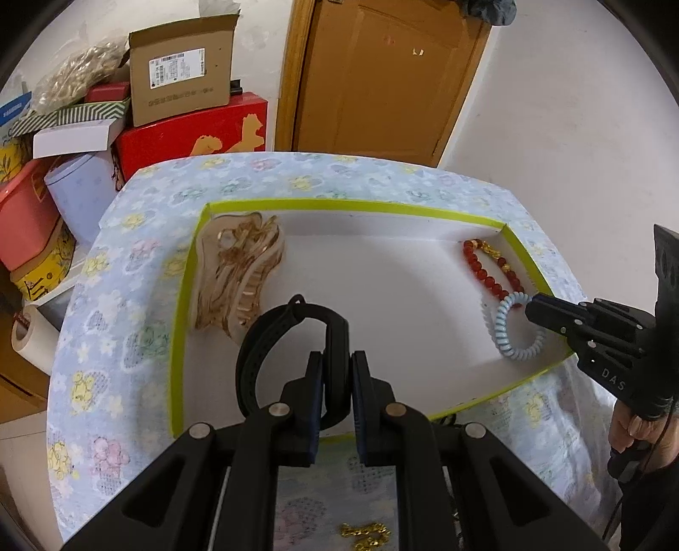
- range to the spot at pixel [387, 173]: 11.6 in
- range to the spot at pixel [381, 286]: 7.2 in
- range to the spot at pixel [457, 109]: 38.0 in
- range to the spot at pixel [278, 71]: 22.6 in
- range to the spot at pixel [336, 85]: 26.3 in
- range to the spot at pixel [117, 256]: 6.2 in
